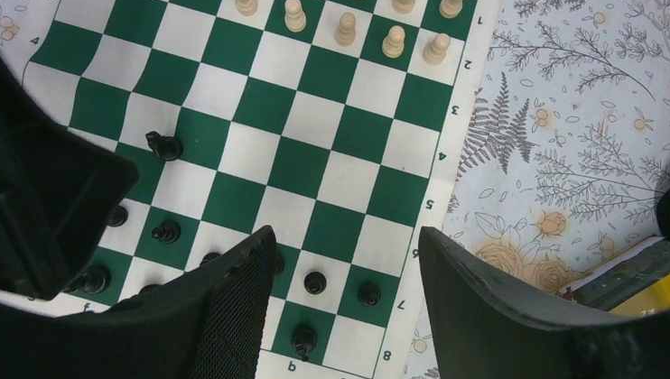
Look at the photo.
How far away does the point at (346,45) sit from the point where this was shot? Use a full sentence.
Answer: The point at (346,45) sits 29.1 cm from the camera.
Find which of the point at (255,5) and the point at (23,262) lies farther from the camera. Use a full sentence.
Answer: Comparing the point at (23,262) and the point at (255,5), the more distant object is the point at (255,5).
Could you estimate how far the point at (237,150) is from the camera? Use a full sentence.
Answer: Measured from the camera, the point at (237,150) is 28.4 cm away.
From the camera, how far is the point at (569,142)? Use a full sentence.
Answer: Measured from the camera, the point at (569,142) is 28.9 cm away.
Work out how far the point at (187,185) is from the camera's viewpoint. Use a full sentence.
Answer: In this image, the depth of the point at (187,185) is roughly 28.2 cm.
